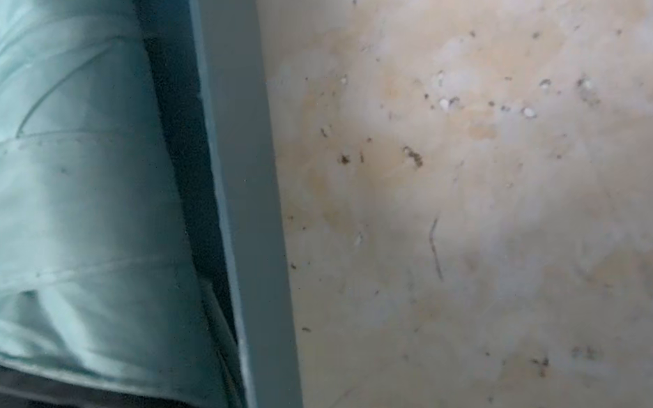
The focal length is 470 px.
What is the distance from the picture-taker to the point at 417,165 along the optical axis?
0.452ft

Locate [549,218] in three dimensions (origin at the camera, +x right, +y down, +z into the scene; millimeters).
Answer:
(56, 4, 133)

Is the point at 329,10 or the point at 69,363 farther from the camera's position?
the point at 329,10

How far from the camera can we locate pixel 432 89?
138mm

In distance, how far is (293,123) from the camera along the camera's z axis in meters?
0.143

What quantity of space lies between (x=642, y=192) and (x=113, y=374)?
13.3cm

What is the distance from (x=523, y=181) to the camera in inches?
5.27

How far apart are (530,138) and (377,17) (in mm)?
52

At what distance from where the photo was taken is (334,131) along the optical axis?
142 millimetres

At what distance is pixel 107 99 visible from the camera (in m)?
0.107

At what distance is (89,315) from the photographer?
95mm

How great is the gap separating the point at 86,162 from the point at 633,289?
0.445 feet

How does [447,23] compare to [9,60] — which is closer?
[9,60]

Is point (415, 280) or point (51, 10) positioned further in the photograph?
point (415, 280)

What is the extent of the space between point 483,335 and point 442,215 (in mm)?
32

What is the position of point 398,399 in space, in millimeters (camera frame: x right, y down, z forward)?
(19, 52, 135)

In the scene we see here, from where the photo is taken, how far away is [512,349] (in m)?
0.132

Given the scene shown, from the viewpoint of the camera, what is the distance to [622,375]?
0.128 meters

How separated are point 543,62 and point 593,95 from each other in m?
0.014

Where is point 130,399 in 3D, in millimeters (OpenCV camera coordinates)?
(-42, 40, 93)

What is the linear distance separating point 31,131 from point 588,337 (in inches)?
5.64
